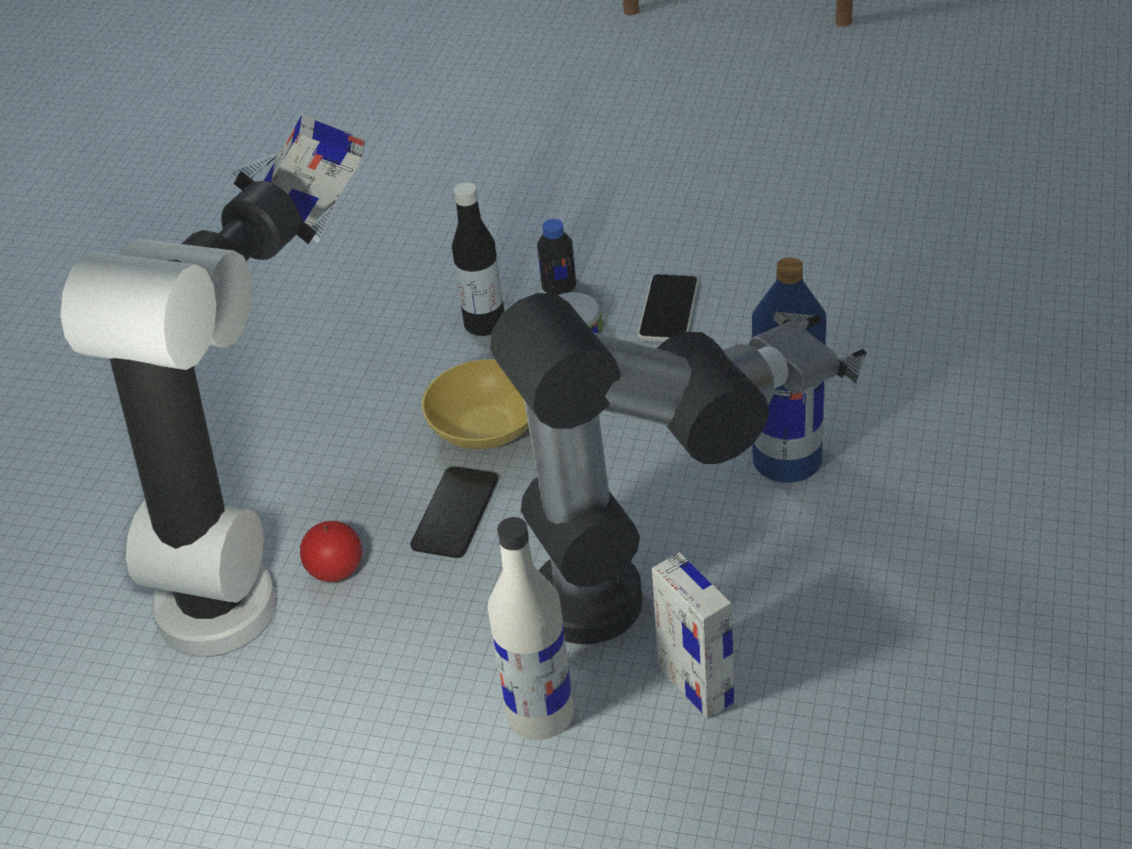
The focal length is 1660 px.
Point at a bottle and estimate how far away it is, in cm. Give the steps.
Location: (529, 640)
Edges: (492, 633), (563, 623)
Apparent size = √((563 - 492)² + (633 - 623)²) = 72 px
Physical size ≈ 7.5 cm
Distance = focal length · physical size / apparent size = 1660 · 7.5 / 72 = 172.9 cm
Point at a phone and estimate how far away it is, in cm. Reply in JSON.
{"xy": [454, 512], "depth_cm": 208.4}
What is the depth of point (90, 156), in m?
2.775
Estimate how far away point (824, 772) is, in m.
1.768
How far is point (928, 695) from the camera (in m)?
1.829
